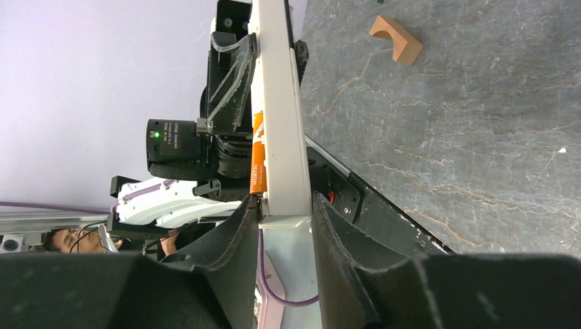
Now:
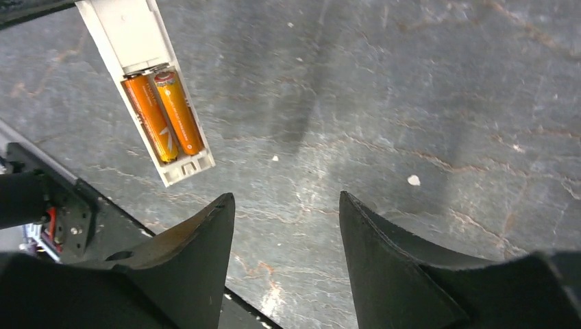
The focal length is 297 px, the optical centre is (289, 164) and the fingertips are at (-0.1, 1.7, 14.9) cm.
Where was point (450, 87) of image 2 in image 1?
out of view
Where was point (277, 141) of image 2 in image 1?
[566, 132]
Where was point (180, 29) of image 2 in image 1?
[454, 43]
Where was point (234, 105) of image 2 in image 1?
[510, 101]
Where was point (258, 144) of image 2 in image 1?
[539, 137]
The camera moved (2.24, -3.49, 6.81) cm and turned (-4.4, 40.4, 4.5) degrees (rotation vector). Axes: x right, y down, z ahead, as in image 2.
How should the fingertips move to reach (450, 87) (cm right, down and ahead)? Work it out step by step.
In image 1: out of view, so can't triangulate
Depth ≈ 17.0 cm
Right of the camera = (x - centre x) × depth / focal length = (450 - 289) × 17.0 / 297 = 9.2 cm
Down from the camera = (y - centre y) × depth / focal length = (87 - 164) × 17.0 / 297 = -4.4 cm
Offset = (right, down, depth) - fingertips = (9.2, -4.4, 17.0) - (-0.1, 1.7, 14.9) = (9.3, -6.1, 2.1) cm
Between the fingers? no
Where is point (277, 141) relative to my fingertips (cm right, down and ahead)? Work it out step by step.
In image 1: (566, 132)
Lens distortion: small
With the camera's turn undone = (566, 132) rotated by (4.4, -40.4, -4.5) degrees = (301, 111)
Shift in y = 111 - 141 = -30 px
Pixels from centre = 111 - 164 = -53 px
Depth = (focal length × move down - pixels from centre × move ahead) / shift = (297 × (-3.49) - (-53) × 6.81) / (-30) = (-1036.53 - (-360.93)) / (-30) = -675.6 / (-30) = 22.5 cm
Right of the camera = (x - centre x) × depth / focal length = (277 - 289) × 22.5 / 297 = -0.9 cm
Down from the camera = (y - centre y) × depth / focal length = (141 - 164) × 22.5 / 297 = -1.7 cm
Offset = (right, down, depth) - fingertips = (-0.9, -1.7, 22.5) - (-0.1, 1.7, 14.9) = (-0.8, -3.4, 7.6) cm
Between the fingers? no
